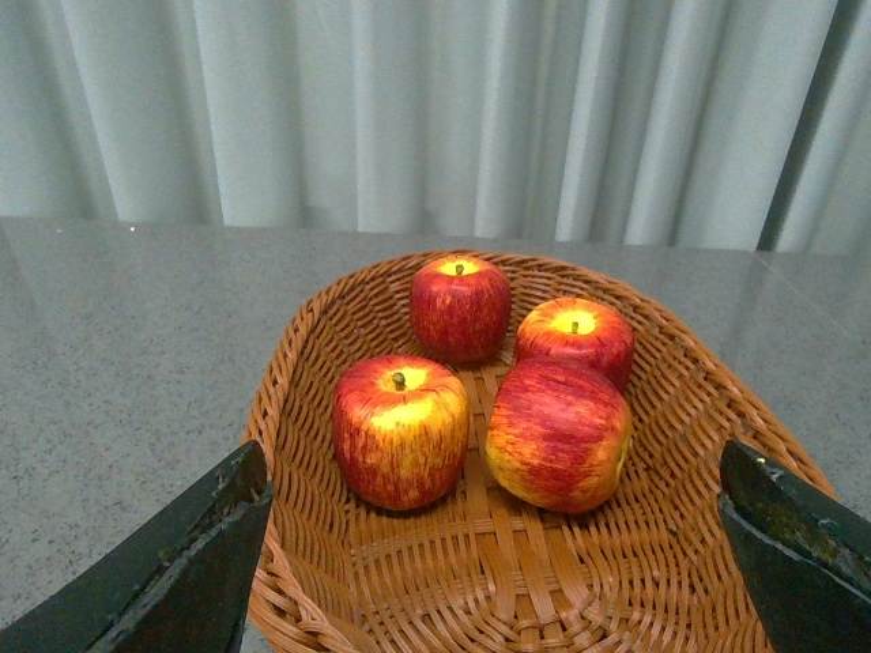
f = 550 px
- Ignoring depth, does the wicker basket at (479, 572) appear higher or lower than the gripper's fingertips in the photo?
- Lower
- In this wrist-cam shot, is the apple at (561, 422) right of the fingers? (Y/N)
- Y
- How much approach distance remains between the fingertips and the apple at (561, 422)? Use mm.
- Approximately 109 mm
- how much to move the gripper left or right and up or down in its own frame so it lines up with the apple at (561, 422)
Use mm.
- Right by 46 mm, then down by 82 mm
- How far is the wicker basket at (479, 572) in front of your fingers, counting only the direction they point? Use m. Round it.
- Approximately 0.08 m
